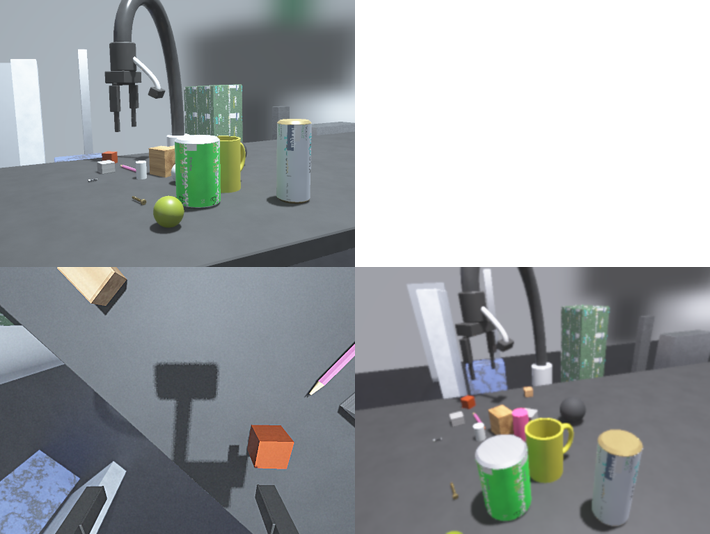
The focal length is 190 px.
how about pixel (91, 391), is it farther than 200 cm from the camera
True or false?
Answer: false
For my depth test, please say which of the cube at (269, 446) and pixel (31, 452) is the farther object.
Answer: pixel (31, 452)
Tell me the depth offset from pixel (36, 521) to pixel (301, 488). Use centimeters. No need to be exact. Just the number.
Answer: -92
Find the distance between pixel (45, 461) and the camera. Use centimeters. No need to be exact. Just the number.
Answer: 140
